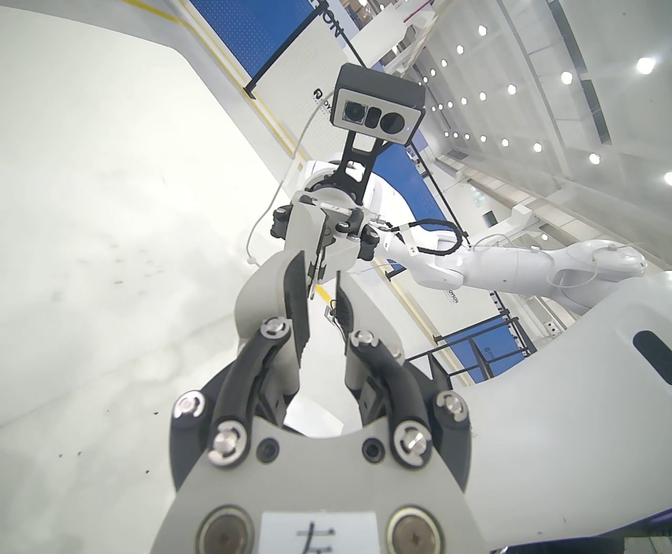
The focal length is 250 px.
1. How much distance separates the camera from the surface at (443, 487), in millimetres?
54 millimetres or so.
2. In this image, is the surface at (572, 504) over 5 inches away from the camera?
Yes
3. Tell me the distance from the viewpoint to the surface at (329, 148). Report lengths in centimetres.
The depth is 279.2 centimetres.
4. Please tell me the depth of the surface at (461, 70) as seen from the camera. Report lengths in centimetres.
That's 556.7 centimetres.
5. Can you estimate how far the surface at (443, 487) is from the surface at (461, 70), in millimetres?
Roughly 8007 millimetres in a straight line.
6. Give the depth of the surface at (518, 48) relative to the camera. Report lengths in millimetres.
4022 millimetres, roughly.
